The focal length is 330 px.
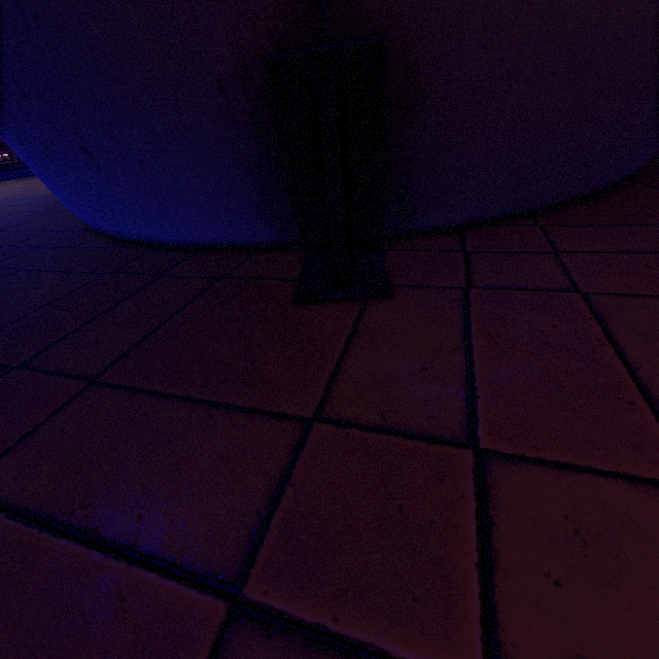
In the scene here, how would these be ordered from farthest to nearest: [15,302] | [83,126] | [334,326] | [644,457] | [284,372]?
[15,302] → [83,126] → [334,326] → [284,372] → [644,457]

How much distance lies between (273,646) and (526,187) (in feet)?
7.94

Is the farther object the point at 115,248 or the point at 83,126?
the point at 115,248

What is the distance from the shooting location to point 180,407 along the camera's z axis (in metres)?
1.07

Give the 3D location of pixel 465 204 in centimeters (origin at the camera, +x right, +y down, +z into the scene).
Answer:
(83, -76, 200)

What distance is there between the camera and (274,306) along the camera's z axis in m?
1.57

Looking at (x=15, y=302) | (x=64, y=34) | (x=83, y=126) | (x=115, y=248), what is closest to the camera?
(x=64, y=34)

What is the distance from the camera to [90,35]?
4.86 feet

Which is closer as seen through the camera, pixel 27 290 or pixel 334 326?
pixel 334 326

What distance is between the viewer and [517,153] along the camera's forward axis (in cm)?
183

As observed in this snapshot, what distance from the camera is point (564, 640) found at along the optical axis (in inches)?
21.0

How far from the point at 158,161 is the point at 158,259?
26.7 inches

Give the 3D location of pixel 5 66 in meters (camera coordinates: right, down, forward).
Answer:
(-1.74, -1.42, 1.78)

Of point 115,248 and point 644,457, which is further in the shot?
point 115,248

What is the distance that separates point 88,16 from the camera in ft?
4.71

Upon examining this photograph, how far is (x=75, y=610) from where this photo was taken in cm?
64

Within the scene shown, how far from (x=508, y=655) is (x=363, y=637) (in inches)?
9.1

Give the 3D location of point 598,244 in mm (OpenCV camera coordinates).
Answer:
(1428, -451, 1748)

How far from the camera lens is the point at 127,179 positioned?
2.04 m

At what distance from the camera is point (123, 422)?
41.1 inches

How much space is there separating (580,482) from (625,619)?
0.81ft

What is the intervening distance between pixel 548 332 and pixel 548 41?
51.6 inches

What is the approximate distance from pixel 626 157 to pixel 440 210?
139 centimetres
